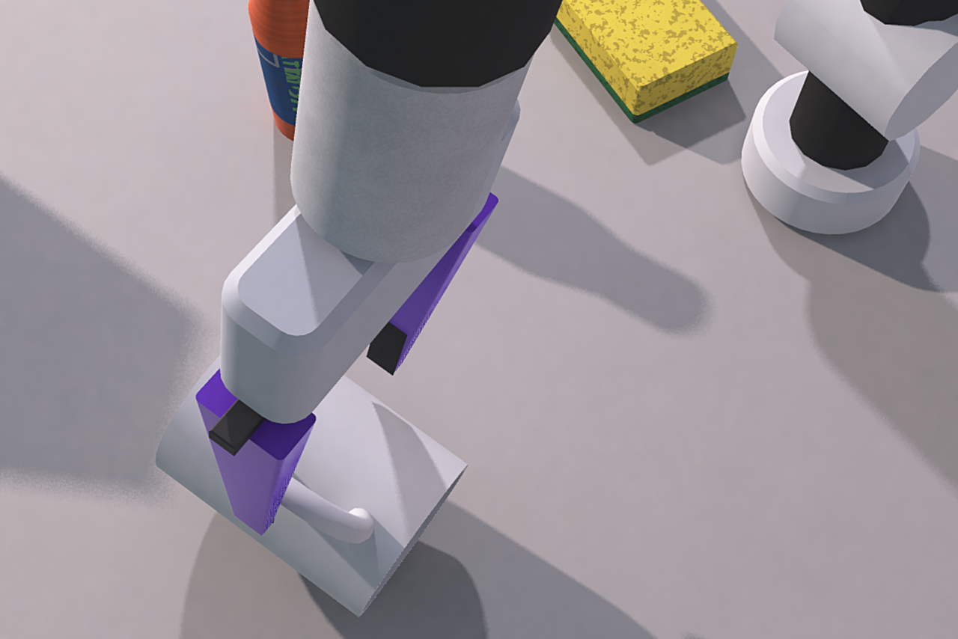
Give me the depth of pixel (614, 435). No need to be exact. Spell it out. Five hundred thirty-seven millimetres.
How far is pixel (340, 29) from me, looking through this camera? No need to be exact. Spell it out. Two hundred twelve millimetres.
Judging from the image, how far is pixel (843, 15) from pixel (614, 435)? No need to be exact. Spell it out. Two hundred seven millimetres.
Please tell me the depth of pixel (357, 515) as seen from the camera. No need to be exact. Spell it out. Four hundred nineteen millimetres.
